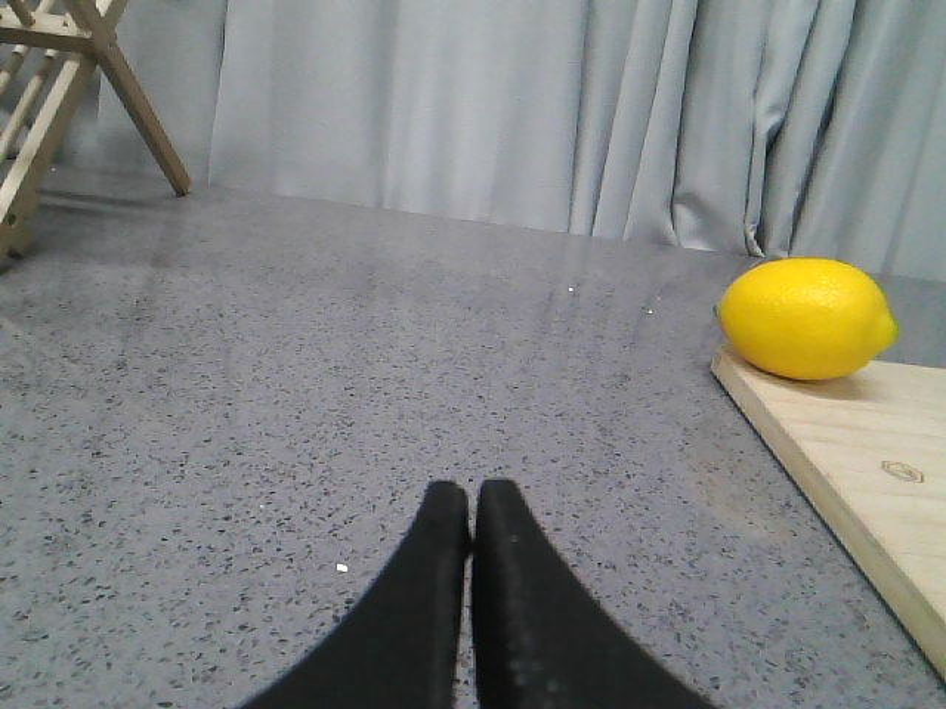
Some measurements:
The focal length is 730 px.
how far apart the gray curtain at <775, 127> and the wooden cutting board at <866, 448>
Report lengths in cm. The distance of the gray curtain at <775, 127> from the wooden cutting board at <866, 448> is about 46.6cm.
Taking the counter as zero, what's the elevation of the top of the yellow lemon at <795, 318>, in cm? The top of the yellow lemon at <795, 318> is 8.3cm above the counter.
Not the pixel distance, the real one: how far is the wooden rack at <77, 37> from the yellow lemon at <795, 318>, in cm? The Euclidean distance from the wooden rack at <77, 37> to the yellow lemon at <795, 318> measures 50.1cm.
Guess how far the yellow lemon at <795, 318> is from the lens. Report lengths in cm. Along the camera's viewing axis, the yellow lemon at <795, 318> is 38.0cm out.
